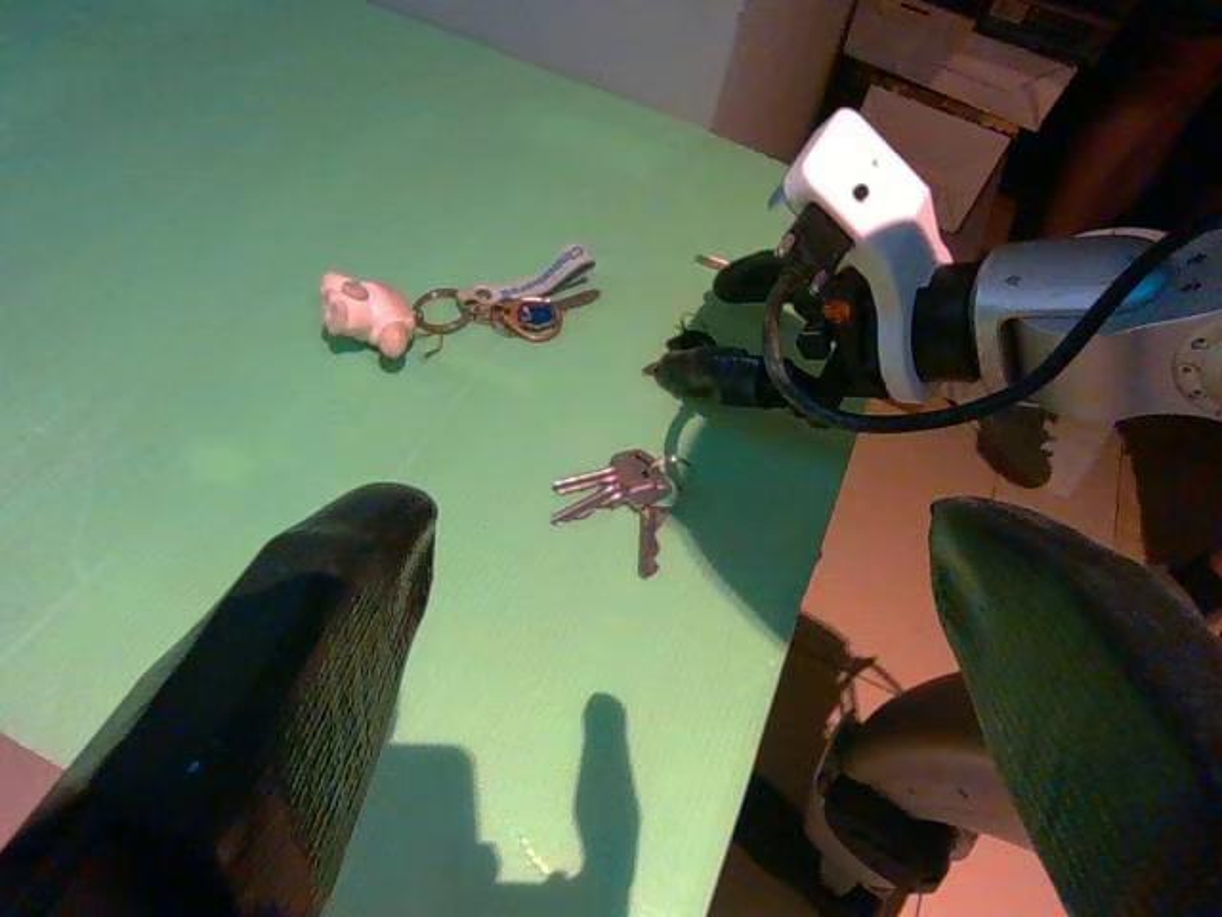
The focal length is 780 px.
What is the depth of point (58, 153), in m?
0.387
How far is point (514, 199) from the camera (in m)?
0.426
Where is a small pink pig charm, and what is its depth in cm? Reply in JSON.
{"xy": [365, 308], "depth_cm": 32.4}
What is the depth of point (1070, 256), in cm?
26.0
